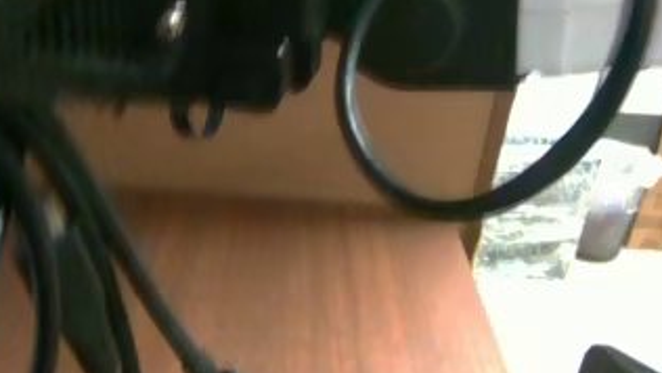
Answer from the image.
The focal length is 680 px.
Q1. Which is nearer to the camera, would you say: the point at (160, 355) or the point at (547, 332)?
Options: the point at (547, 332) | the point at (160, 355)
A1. the point at (160, 355)

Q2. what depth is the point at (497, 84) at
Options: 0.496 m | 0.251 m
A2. 0.251 m

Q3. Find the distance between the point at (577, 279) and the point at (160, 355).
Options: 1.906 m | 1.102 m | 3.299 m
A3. 1.906 m

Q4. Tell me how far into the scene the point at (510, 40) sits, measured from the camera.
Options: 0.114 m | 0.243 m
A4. 0.243 m

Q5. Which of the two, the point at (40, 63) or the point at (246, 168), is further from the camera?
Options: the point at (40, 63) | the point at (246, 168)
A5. the point at (246, 168)

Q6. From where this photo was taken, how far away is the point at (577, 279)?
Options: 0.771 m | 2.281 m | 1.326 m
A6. 2.281 m

